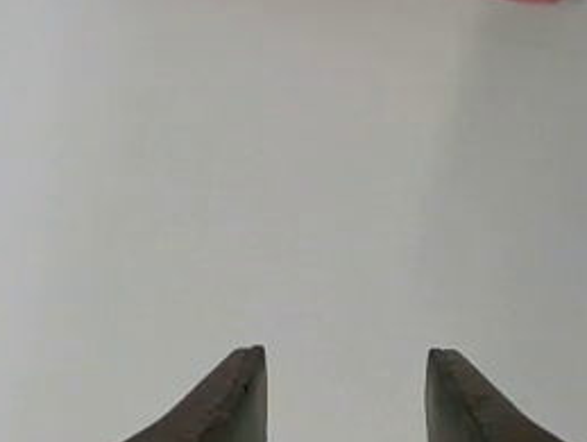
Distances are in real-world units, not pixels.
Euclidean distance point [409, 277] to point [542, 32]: 4 inches
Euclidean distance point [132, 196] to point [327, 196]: 4 inches
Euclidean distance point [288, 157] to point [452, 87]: 3 inches
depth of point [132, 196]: 17 inches
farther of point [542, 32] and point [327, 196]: point [327, 196]
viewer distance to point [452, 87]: 14 inches
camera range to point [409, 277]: 14 inches
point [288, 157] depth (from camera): 15 inches
